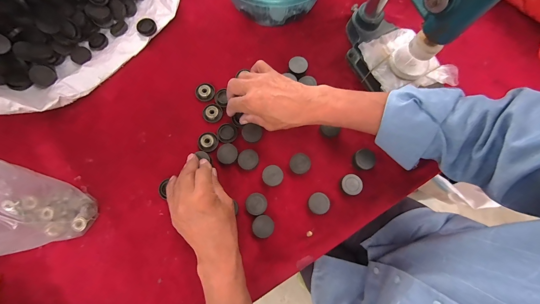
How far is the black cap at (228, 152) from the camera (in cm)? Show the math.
Edge pixels: (216, 153), (238, 153)
Real size ≈ 3.4 cm
Size in pixels = 238 − 216 = 22 px
Focal length ≈ 230 px
Distance = focal length × real size / size in pixels = 230 × 3.4 / 22 = 35.5 cm
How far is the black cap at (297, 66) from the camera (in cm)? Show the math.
Edge pixels: (288, 65), (308, 65)
Real size ≈ 3.5 cm
Size in pixels = 308 − 288 = 20 px
Distance = focal length × real size / size in pixels = 230 × 3.5 / 20 = 40.2 cm
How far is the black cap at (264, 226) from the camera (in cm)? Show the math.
Edge pixels: (263, 214), (263, 238)
Real size ≈ 3.6 cm
Size in pixels = 238 − 214 = 24 px
Distance = focal length × real size / size in pixels = 230 × 3.6 / 24 = 34.5 cm
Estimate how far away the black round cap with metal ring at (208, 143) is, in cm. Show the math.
Edge pixels: (197, 142), (218, 142)
Real size ≈ 3.5 cm
Size in pixels = 218 − 197 = 21 px
Distance = focal length × real size / size in pixels = 230 × 3.5 / 21 = 38.3 cm
